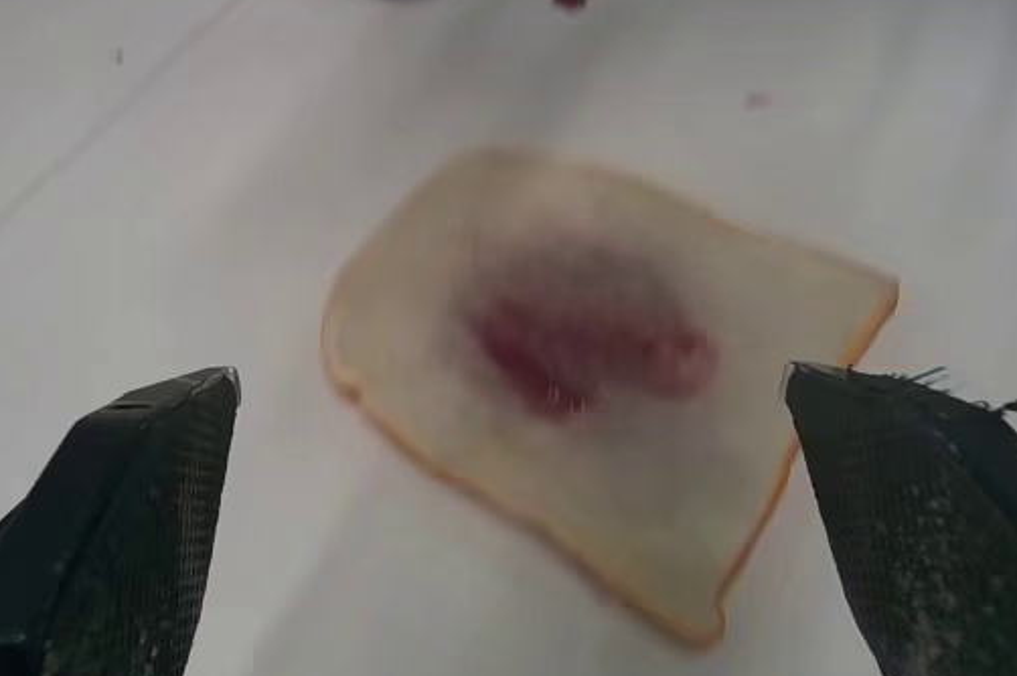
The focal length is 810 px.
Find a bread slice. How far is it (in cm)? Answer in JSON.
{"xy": [572, 341], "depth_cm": 20.9}
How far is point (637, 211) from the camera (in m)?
0.230
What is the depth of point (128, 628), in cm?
6.9
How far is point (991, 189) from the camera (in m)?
0.225
